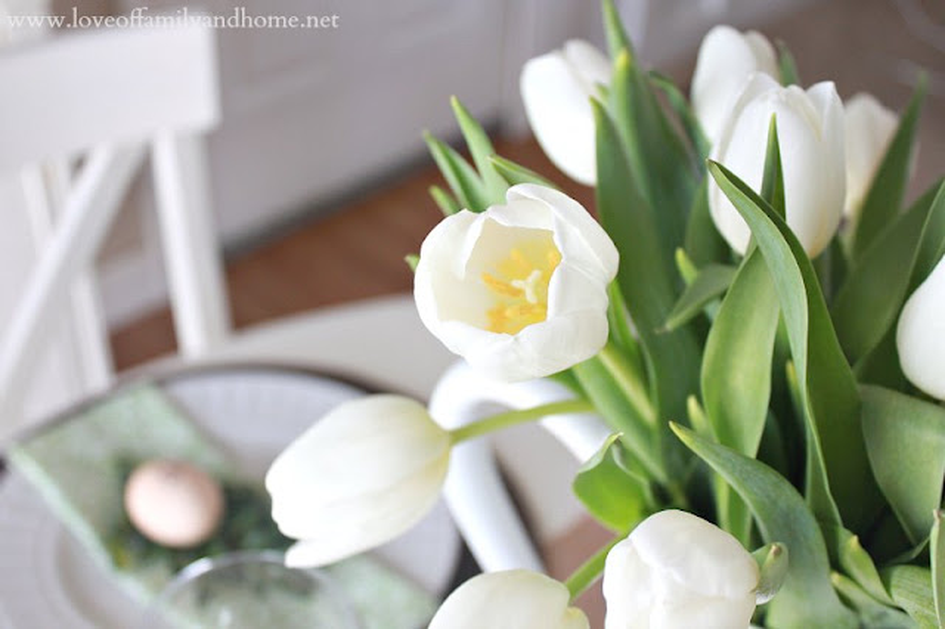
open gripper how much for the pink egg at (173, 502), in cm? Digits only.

4.6

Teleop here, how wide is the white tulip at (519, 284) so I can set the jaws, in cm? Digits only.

5.6

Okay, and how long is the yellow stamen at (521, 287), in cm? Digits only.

3.3

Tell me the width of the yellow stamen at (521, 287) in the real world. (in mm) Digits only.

20

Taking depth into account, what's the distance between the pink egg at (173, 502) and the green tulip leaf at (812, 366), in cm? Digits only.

49.3

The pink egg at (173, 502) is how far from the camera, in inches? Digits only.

37.3

